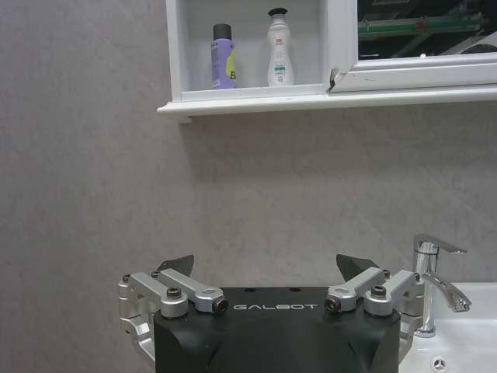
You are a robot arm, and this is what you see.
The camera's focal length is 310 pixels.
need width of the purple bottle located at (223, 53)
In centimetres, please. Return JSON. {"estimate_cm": 4.3}
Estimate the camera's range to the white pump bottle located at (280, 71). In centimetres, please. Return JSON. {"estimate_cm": 56.2}
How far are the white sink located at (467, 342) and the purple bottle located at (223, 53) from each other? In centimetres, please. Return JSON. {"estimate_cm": 69.8}
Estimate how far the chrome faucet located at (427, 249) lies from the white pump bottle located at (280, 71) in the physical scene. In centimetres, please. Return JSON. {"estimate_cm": 41.8}
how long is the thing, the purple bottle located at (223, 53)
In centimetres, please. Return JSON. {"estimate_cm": 11.9}
